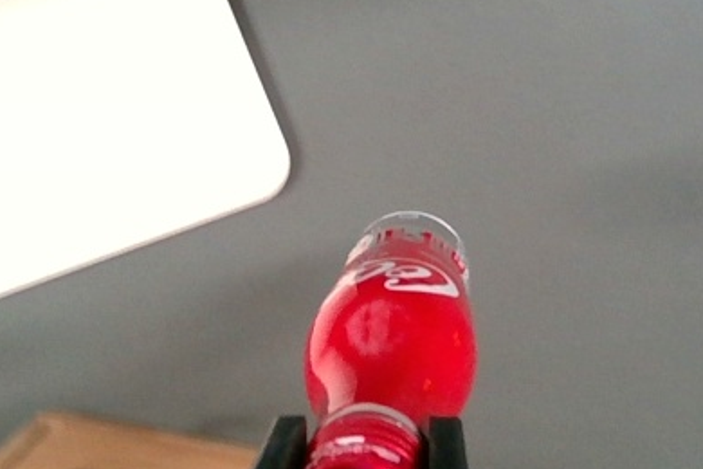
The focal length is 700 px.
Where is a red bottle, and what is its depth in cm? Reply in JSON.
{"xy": [390, 354], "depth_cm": 17.6}
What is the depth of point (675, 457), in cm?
60.8
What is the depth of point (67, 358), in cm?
59.4
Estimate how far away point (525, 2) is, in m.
0.514
